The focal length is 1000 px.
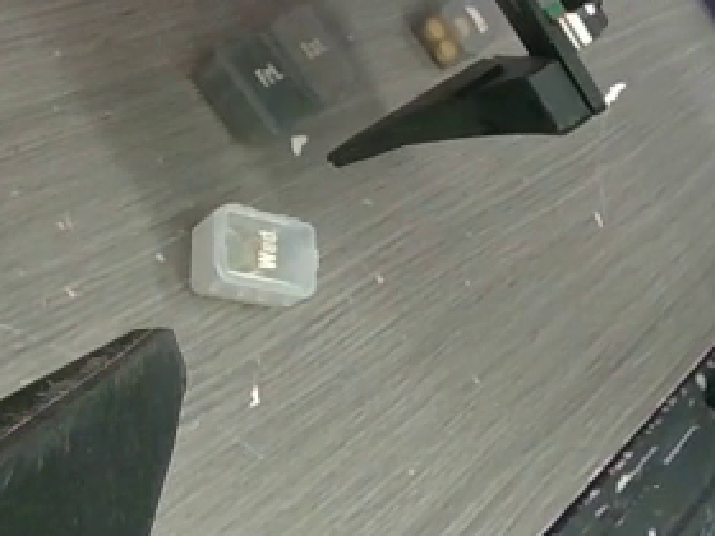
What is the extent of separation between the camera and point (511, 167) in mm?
483

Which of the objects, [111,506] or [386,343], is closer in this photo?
[111,506]

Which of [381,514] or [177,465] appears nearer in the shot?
[177,465]

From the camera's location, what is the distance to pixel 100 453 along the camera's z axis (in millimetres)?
123

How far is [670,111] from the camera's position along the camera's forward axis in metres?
0.596

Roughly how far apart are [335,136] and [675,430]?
0.232 metres

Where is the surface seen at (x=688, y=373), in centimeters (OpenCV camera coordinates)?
(17.7, 5.7, 52.2)

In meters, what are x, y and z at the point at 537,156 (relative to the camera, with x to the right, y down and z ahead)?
(0.091, -0.056, 0.499)

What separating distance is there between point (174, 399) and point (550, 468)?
1.012ft

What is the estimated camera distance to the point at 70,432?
0.114 m

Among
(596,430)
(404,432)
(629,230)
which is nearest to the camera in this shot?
(404,432)

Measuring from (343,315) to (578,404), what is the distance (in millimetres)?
134

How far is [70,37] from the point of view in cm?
35.8

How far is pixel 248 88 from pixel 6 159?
89 millimetres

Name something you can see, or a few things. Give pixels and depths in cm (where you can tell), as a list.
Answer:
- clear tub (254,253)
- dark tubs (271,80): 37.8 cm

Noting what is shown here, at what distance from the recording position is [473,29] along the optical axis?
0.464 m

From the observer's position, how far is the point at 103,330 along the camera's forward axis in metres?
0.332

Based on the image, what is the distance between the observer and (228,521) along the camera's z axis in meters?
0.336
